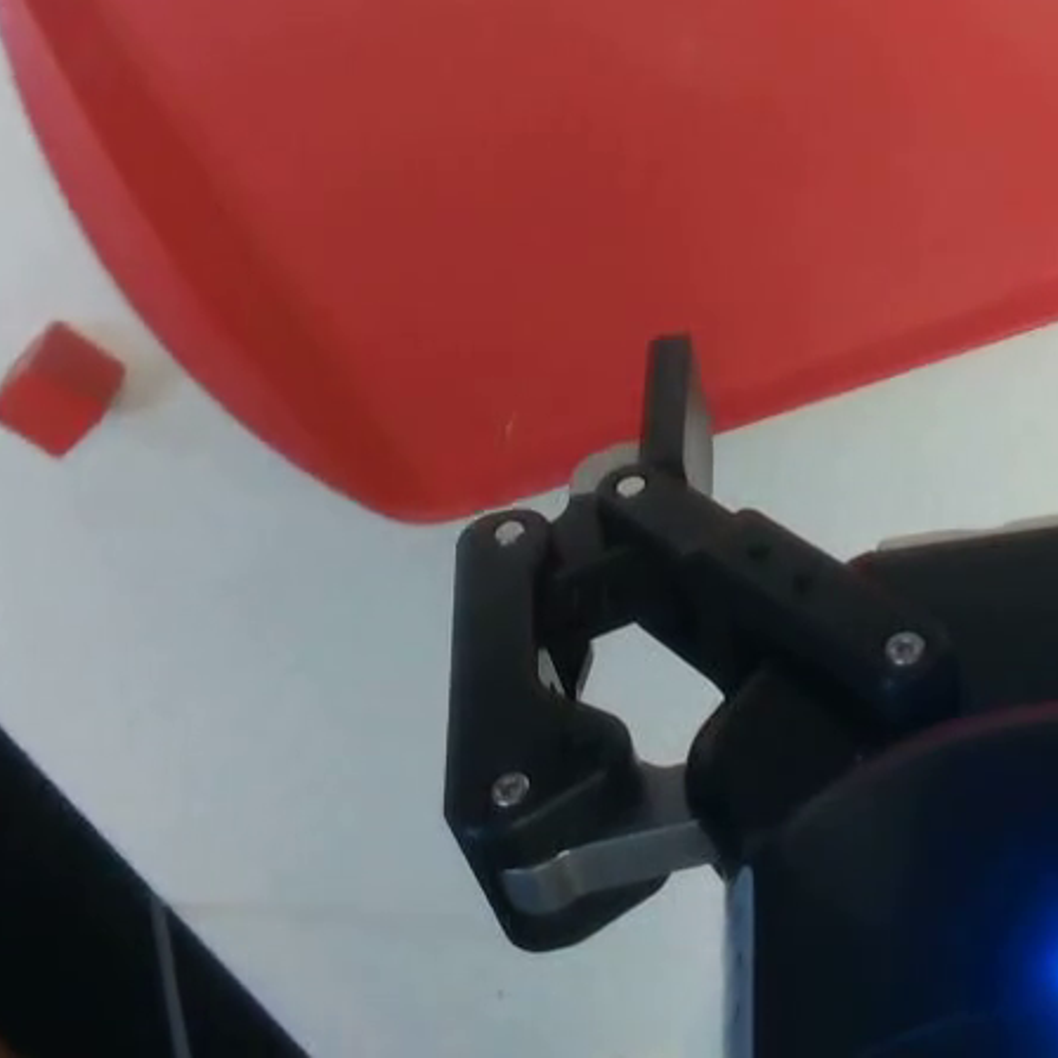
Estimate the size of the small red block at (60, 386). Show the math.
Actual size ≈ 4.0 cm
Edge pixels: (28, 438), (90, 340)
Apparent size = √((90 − 28)² + (438 − 340)²) = 116 px
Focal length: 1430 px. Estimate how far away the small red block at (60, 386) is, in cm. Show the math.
Depth = focal length × actual size / apparent size = 1430 × 4.0 / 116 = 49.3 cm
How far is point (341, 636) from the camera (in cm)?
61.0
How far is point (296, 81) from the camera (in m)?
0.45
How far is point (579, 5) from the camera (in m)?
0.44
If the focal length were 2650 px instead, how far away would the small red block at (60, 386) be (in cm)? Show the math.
Depth = focal length × actual size / apparent size = 2650 × 4.0 / 116 = 91.4 cm
